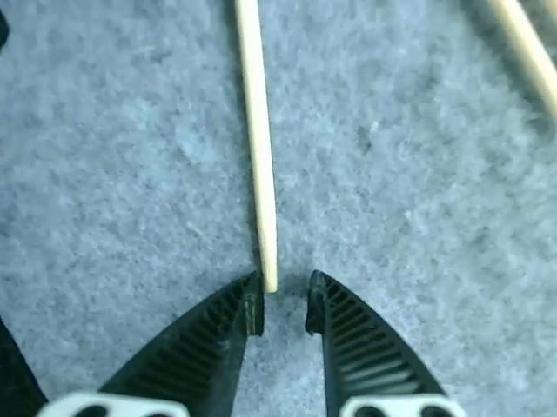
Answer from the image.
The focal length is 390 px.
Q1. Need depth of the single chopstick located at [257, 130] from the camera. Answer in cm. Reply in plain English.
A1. I'd say 11.0cm.

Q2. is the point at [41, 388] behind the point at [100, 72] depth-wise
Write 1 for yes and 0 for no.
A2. 1

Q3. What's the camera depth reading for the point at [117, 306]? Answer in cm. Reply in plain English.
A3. Around 12.6cm.

